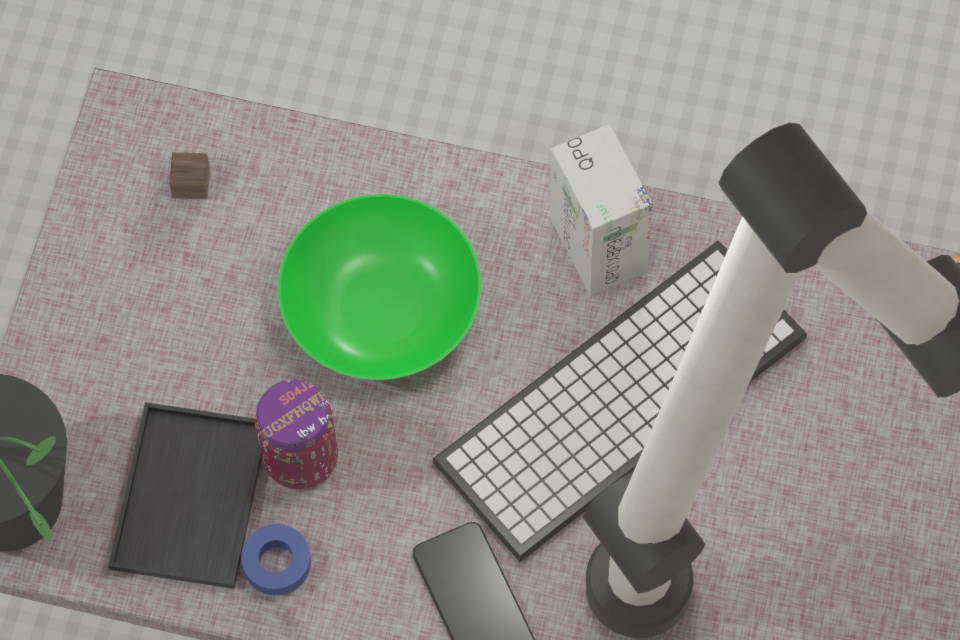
<question>Guess how far the point at (627,416) is from the lens. I need it in m.</question>
<answer>Around 3.00 metres</answer>
<question>Guess how far the tray seen at (188,496) is from the lens. I need it in m.</question>
<answer>Around 2.99 metres</answer>
<question>Guess how far the jar seen at (296,434) is from the lens. I need it in m.</question>
<answer>Around 2.90 metres</answer>
<question>Guess how far the point at (466,5) is from the lens. I need it in m.</question>
<answer>Around 3.90 metres</answer>
<question>Guess how far the point at (239,470) is from the lens. I need it in m.</question>
<answer>Around 3.00 metres</answer>
<question>Guess how far the box seen at (600,209) is from the lens. I need it in m.</question>
<answer>Around 2.94 metres</answer>
<question>Would the point at (282,441) be more than 5 metres from the camera in this shot? True or false?</question>
<answer>False</answer>
<question>Length of the straight line joining the jar seen at (296,434) and the box seen at (600,209)? I need it in m.</question>
<answer>Around 0.35 metres</answer>
